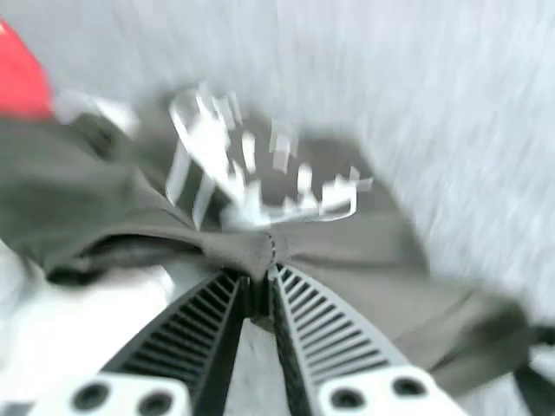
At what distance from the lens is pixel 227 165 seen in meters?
0.232

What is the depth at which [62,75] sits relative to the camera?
11.19 inches

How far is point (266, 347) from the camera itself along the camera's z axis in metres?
0.249

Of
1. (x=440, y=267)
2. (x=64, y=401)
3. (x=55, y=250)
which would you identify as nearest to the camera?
(x=64, y=401)

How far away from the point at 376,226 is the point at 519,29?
210mm

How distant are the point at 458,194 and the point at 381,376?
23.3 cm

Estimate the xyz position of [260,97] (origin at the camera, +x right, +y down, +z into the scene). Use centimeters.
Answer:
(-0.7, -7.6, 28.1)

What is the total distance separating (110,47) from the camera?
291mm

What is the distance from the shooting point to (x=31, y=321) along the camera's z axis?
0.687 feet

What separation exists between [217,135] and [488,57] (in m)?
0.215

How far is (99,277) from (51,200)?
50 mm

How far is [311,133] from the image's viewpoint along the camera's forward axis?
277 millimetres

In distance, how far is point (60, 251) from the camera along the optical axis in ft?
0.617

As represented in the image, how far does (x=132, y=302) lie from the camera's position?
0.710ft

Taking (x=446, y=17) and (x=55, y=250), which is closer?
(x=55, y=250)

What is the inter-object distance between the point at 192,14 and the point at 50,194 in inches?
6.84

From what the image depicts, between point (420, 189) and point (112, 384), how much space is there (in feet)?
0.809

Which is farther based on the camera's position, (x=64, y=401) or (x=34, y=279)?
(x=34, y=279)

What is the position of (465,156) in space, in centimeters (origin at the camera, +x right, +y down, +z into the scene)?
(13.8, -3.4, 28.2)

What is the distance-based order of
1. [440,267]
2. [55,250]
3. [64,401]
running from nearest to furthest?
[64,401] → [55,250] → [440,267]

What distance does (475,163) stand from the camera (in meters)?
0.282

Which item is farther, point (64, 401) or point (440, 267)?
point (440, 267)

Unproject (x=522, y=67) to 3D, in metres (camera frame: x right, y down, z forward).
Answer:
(0.190, -0.103, 0.297)
